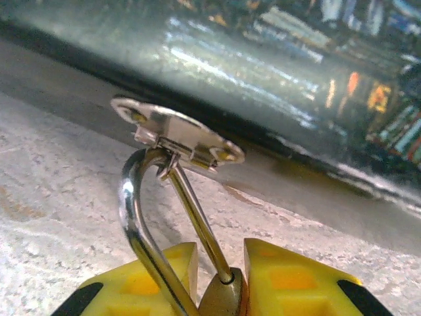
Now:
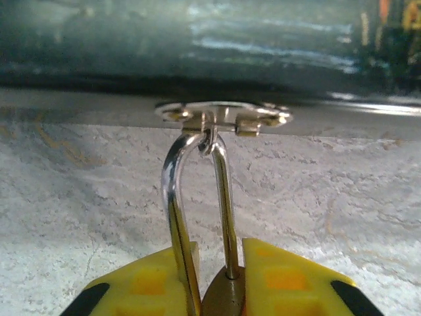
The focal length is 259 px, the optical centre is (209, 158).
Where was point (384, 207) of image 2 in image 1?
hidden
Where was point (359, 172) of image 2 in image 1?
[314, 252]
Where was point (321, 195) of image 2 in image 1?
hidden
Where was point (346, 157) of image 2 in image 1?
[301, 235]
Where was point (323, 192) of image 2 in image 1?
hidden
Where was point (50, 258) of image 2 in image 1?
out of view
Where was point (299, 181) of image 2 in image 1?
hidden
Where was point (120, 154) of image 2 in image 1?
[59, 208]
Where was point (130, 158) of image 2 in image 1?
[70, 214]
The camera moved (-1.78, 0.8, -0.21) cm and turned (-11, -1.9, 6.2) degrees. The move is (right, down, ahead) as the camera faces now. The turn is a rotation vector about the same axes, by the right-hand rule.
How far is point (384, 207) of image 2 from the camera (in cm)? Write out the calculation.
In image 1: hidden, so can't triangulate
Estimated depth ≈ 13.1 cm
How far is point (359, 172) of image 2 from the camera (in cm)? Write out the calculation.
In image 1: (314, 252)
Lens distortion: small
With the camera's turn undone = (314, 252) rotated by (11, 1.9, -6.2) degrees = (326, 188)
Shift in x = 326 − 359 = -33 px
Pixels from centre = 326 − 209 = 117 px
Depth = (focal length × move right − pixels from centre × move ahead) / shift = (259 × (-1.78) − 117 × (-0.21)) / (-33) = (-461.02 − (-24.57)) / (-33) = -436.45 / (-33) = 13.2 cm
